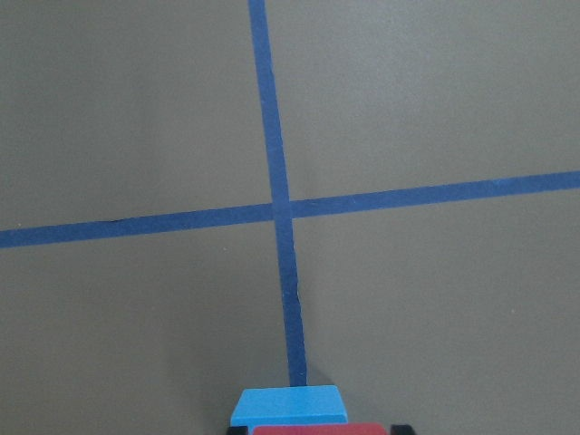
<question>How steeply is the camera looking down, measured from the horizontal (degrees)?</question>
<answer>83</answer>
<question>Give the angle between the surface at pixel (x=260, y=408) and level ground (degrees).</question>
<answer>89</answer>
